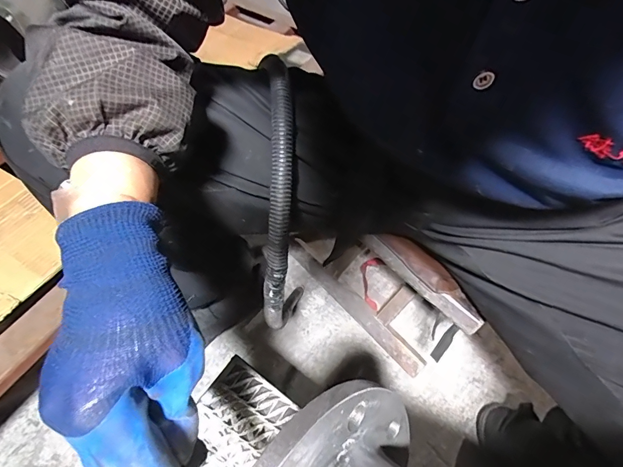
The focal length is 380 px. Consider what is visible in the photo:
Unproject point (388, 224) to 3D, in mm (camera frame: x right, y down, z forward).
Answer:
(86, -10, 429)

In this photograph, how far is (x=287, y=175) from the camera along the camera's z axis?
1.126 feet

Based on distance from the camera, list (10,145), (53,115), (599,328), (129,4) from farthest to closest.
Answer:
(599,328) > (10,145) > (129,4) > (53,115)

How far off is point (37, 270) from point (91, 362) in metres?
0.459

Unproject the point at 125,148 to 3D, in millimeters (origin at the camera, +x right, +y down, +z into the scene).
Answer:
(-113, -51, 224)

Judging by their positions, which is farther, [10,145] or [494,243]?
[494,243]

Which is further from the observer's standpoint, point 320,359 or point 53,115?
point 320,359

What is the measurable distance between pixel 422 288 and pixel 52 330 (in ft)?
1.623

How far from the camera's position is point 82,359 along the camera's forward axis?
0.566 ft

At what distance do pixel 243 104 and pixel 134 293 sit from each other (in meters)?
0.229

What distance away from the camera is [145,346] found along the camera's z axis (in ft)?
0.593

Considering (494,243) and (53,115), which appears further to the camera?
(494,243)

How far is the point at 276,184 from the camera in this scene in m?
0.345

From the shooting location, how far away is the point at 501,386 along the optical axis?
63.9 cm

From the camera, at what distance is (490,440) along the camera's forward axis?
0.553 meters

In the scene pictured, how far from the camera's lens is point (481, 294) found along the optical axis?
41.1 centimetres

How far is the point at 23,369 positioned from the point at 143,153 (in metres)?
0.421

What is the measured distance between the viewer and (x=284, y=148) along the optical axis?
0.341 m

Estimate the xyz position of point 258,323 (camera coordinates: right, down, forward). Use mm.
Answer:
(-95, 158, 661)

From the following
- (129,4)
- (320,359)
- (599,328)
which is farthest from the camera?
(320,359)

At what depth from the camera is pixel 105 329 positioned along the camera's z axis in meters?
0.178

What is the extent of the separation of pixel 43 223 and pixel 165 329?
0.526 meters

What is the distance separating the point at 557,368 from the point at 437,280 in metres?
0.151
